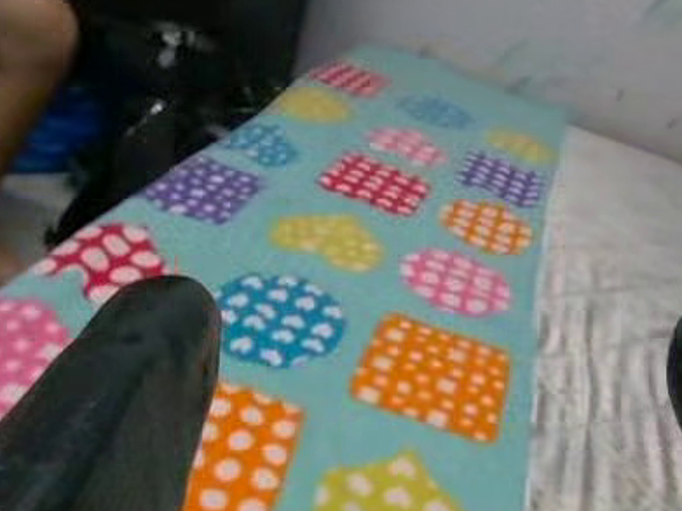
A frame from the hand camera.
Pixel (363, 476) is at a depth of 20in.
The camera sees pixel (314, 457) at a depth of 21in.
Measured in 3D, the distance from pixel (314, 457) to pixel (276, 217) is 13in.
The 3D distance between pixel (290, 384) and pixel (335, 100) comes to 25in.
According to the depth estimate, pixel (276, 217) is 31in from the camera.
